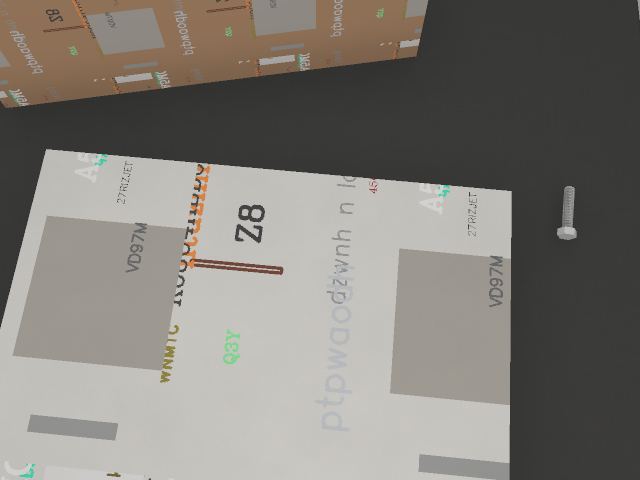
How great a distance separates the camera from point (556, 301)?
339 millimetres

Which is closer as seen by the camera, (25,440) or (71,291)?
(25,440)

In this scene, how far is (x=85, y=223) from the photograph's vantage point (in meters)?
0.332

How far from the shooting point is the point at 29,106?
374mm

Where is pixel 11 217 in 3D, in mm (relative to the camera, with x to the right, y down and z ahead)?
(-148, -11, 353)

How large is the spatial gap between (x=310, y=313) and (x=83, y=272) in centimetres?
10.2

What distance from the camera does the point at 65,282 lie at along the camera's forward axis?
323 mm

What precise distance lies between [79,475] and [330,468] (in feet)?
0.330

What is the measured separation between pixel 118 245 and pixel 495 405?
17.7cm

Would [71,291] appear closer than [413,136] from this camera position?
Yes

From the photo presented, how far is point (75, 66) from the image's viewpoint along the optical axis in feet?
1.146

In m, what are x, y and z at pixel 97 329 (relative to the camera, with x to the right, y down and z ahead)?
(-0.095, 0.038, 0.315)

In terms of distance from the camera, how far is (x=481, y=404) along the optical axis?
0.999 feet

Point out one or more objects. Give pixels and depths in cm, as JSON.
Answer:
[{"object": "bolt", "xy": [567, 215], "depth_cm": 34.7}]

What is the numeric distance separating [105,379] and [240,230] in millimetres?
86

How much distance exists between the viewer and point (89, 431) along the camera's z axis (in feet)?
0.986

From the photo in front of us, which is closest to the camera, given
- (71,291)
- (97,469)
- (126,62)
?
(97,469)

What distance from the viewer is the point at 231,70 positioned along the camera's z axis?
371 mm
